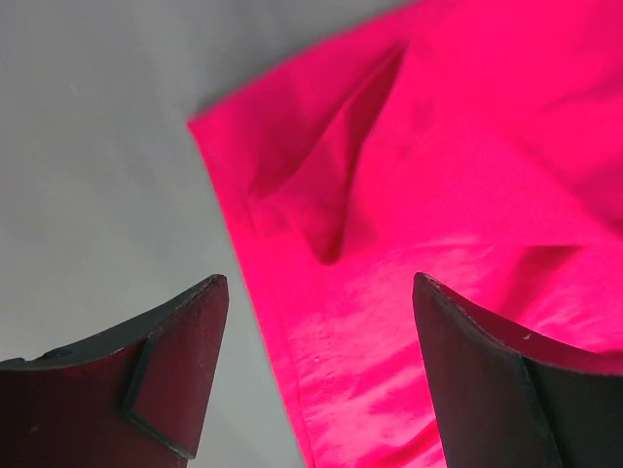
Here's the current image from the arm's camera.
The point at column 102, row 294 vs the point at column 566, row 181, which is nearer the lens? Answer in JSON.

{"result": "point at column 566, row 181"}

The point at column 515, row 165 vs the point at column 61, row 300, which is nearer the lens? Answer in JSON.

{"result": "point at column 515, row 165"}

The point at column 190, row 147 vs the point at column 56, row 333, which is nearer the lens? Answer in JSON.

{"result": "point at column 190, row 147"}

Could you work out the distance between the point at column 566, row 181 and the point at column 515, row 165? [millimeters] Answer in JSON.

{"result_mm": 31}

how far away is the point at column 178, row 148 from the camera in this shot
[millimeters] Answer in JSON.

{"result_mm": 157}

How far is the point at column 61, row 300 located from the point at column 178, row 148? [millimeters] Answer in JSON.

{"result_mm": 106}

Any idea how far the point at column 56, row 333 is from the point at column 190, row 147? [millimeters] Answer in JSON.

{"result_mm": 133}

